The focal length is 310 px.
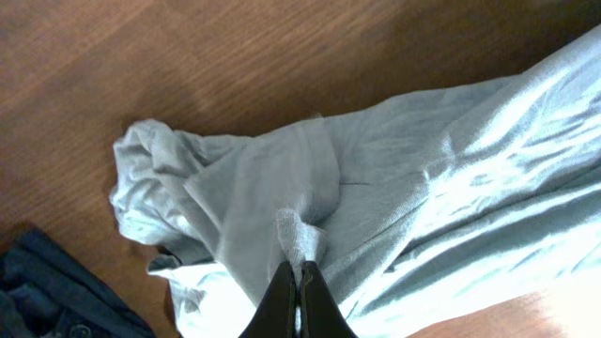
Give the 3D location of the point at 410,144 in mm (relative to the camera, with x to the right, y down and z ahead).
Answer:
(84, -20, 236)

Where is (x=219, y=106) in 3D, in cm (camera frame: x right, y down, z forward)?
(-6.7, -5.1, 24.6)

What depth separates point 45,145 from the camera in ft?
0.83

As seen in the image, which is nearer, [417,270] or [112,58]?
[112,58]

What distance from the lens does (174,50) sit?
0.23 metres

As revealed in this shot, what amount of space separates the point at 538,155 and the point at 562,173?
30 millimetres

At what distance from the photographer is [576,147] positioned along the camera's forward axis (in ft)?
0.82

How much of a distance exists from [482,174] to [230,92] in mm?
215

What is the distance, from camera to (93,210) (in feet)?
0.88

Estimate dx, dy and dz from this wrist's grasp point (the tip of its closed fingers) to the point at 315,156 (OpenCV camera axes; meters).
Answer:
(0.012, -0.043, 0.134)

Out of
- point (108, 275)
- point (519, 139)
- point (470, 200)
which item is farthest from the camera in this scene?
point (108, 275)

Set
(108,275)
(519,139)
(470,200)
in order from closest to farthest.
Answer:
(519,139) < (470,200) < (108,275)

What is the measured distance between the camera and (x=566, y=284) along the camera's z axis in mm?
290

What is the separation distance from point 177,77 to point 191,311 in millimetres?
203

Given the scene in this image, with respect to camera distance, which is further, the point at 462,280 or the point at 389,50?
the point at 462,280

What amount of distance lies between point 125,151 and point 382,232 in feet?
0.69

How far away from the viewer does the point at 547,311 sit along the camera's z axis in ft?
0.97

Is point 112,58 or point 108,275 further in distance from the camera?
point 108,275

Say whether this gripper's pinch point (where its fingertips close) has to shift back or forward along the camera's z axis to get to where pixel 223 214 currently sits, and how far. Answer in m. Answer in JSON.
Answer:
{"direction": "forward", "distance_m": 0.137}

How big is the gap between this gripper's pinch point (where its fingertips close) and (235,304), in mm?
206

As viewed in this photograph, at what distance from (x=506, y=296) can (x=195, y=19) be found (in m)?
0.36

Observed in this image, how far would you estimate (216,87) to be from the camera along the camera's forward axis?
0.24 metres

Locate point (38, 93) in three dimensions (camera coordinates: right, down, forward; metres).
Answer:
(-0.212, -0.061, 0.243)

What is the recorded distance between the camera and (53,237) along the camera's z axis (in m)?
0.27

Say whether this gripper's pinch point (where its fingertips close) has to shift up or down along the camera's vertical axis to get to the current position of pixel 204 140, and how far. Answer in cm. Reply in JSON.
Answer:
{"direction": "up", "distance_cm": 5.7}

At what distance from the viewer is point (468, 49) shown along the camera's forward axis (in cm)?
23.7

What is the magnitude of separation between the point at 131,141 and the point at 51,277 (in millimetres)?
126
